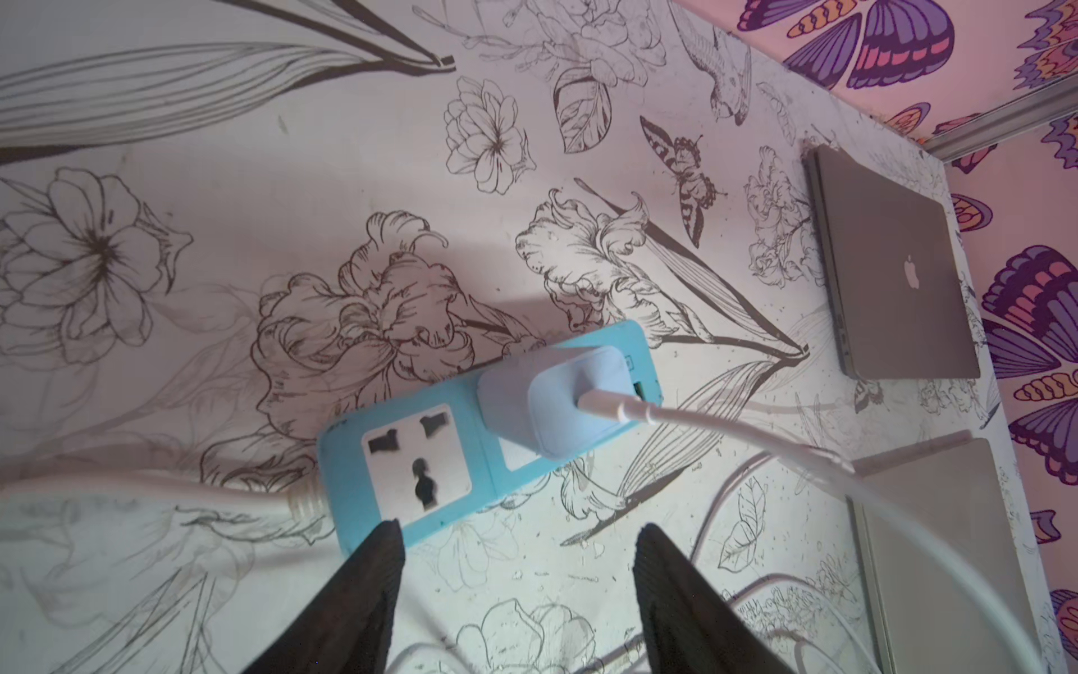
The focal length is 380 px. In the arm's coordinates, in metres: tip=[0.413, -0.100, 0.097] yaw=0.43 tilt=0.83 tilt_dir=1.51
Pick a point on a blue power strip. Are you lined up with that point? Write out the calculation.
Blue power strip: at (368, 443)
Where the gripper would land if lowered vertically: (455, 506)
Gap right in the picture ≈ -0.032 m
Gap up in the picture ≈ 0.022 m
Picture right, in the arm's axes = (cos(yaw), sin(yaw)) = (cos(0.43), sin(0.43)) = (0.909, 0.417)
Picture up, in the arm's axes = (-sin(yaw), cos(yaw)) = (-0.417, 0.909)
Move = gap right × picture right + gap up × picture up = -0.032 × (0.909, 0.417) + 0.022 × (-0.417, 0.909) = (-0.038, 0.007) m
Goal = tip + move = (0.413, -0.100) + (-0.038, 0.007) = (0.375, -0.093) m
Distance to move = √((-0.038)² + 0.007²) = 0.039 m
Lined up (within 0.02 m)? 0.039 ≥ 0.02, so no
